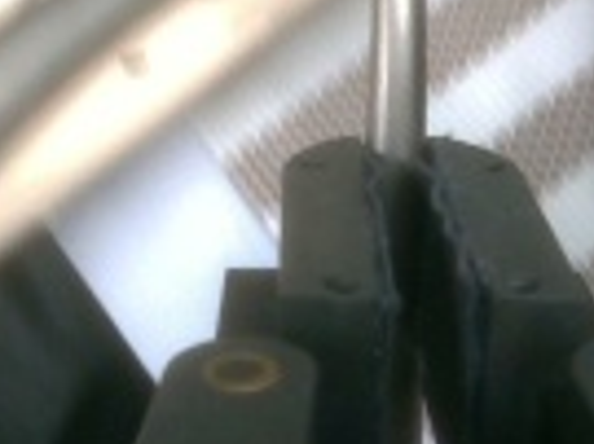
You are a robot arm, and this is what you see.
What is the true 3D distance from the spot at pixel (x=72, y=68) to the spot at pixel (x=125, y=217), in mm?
It's about 25 millimeters.
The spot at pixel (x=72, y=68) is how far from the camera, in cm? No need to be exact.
Depth: 15 centimeters.
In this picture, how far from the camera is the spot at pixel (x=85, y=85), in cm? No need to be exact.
It's 15 centimeters away.
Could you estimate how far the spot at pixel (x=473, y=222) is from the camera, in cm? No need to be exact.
I'd say 9 centimeters.
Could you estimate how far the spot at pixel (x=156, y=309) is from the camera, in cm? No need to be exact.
15 centimeters or so.
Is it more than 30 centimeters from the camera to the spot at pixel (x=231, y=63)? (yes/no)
no
